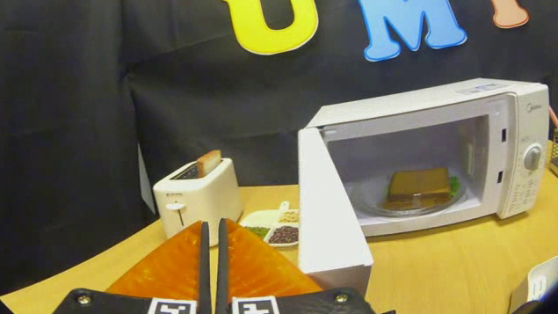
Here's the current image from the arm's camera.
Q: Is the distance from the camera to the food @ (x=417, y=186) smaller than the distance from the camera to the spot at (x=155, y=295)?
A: no
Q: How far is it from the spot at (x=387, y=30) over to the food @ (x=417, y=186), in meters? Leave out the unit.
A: 0.529
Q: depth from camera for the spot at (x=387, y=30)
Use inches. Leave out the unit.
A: 28.1
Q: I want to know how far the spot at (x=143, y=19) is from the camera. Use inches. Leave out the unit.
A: 33.9
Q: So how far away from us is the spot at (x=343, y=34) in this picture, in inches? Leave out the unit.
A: 29.6
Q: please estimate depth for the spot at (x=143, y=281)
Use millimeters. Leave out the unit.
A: 89
